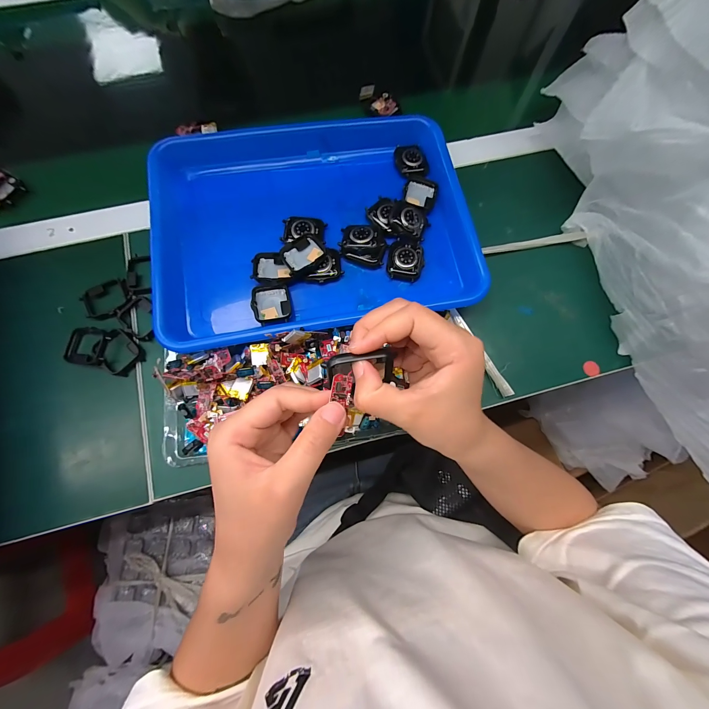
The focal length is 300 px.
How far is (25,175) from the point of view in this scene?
0.37 metres

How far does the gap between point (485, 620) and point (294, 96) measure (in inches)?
97.04

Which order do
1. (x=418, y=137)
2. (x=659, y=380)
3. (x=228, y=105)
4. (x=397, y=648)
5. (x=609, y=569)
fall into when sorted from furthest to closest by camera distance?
1. (x=228, y=105)
2. (x=418, y=137)
3. (x=659, y=380)
4. (x=609, y=569)
5. (x=397, y=648)

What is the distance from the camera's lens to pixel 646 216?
302 millimetres

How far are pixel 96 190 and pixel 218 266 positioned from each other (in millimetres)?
299

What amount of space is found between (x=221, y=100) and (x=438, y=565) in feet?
3.98

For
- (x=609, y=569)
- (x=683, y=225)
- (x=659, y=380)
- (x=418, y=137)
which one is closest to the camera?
(x=609, y=569)

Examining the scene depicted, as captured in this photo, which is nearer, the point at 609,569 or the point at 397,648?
the point at 397,648

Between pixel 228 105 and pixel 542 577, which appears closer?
pixel 542 577

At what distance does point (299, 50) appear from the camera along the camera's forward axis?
1.75 metres

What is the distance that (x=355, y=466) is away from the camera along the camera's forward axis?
49.3cm

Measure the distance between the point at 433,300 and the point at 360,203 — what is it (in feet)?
0.46

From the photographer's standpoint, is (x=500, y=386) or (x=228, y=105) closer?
(x=500, y=386)

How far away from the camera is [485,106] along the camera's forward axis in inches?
59.79

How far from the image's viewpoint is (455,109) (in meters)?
1.60

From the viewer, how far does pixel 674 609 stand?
183 millimetres

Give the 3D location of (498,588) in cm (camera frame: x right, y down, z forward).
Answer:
(10.0, 16.3, 21.1)

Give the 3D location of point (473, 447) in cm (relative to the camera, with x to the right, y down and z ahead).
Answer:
(8.1, 6.4, 20.6)

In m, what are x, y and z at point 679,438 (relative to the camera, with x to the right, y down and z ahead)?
(0.331, 0.085, 0.308)

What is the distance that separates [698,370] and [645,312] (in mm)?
71

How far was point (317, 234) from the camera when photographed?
322 millimetres

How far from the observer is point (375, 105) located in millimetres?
402

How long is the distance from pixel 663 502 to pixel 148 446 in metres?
0.90
